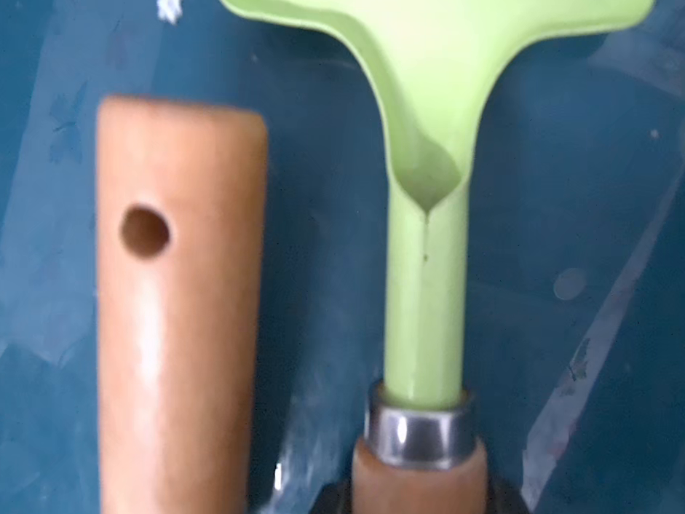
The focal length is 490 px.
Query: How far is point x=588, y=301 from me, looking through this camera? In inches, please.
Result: ~3.5 inches.
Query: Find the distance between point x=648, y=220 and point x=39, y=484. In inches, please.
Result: ~5.2 inches.
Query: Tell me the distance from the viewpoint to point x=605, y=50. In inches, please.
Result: ~3.1 inches.
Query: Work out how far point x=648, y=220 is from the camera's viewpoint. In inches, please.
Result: ~3.3 inches.
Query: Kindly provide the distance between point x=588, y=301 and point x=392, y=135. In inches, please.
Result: ~1.9 inches.
